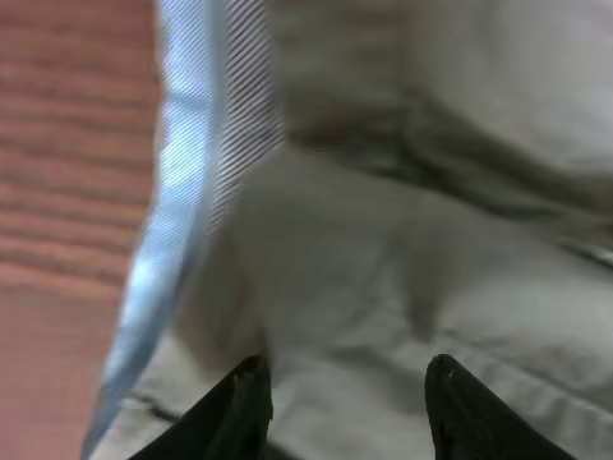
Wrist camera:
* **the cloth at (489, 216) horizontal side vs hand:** right
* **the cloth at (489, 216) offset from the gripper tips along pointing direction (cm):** 6.0
